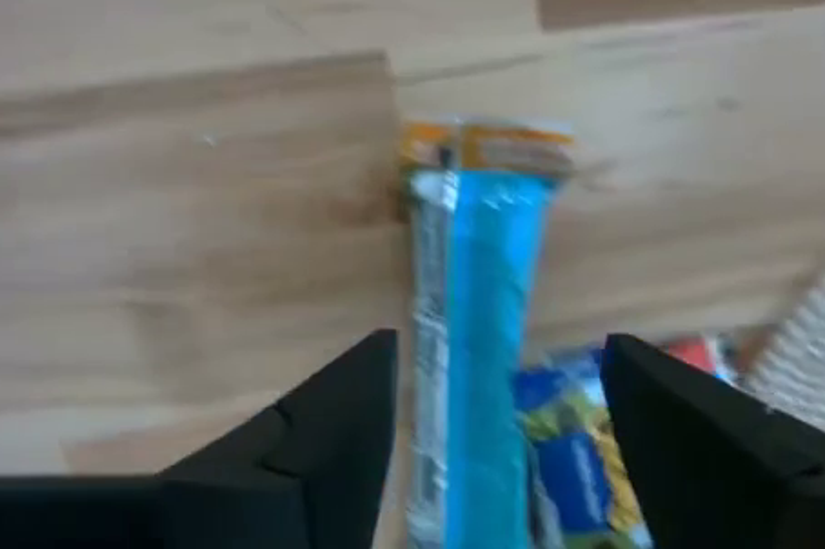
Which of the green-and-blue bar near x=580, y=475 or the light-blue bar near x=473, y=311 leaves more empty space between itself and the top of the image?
the green-and-blue bar

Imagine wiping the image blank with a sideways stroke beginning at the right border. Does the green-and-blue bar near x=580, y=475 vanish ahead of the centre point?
yes

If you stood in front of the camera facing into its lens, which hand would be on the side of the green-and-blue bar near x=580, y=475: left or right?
left

